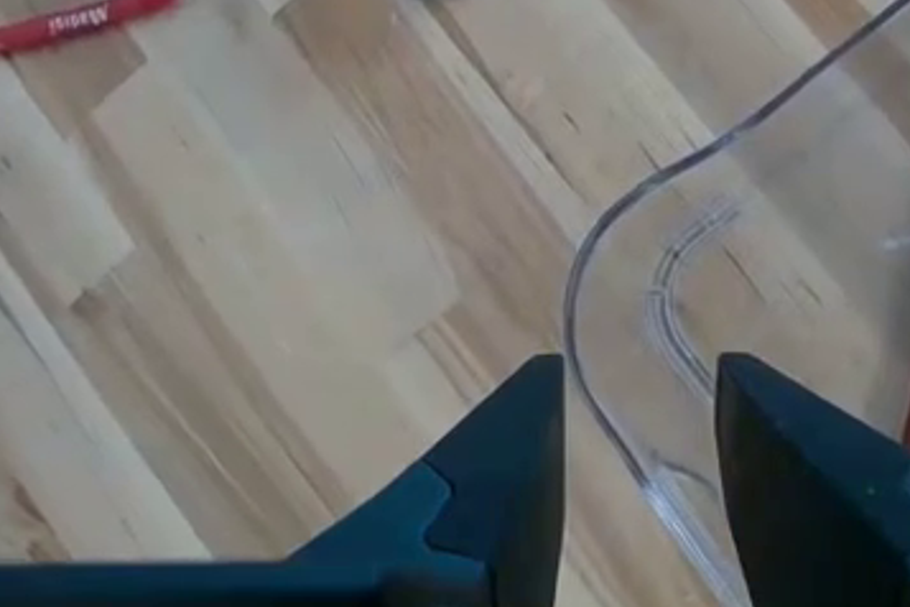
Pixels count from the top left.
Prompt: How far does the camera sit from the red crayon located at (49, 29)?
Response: Somewhere near 298 mm.

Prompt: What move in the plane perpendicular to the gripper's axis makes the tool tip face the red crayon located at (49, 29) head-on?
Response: Roughly 201 mm left and 25 mm up.

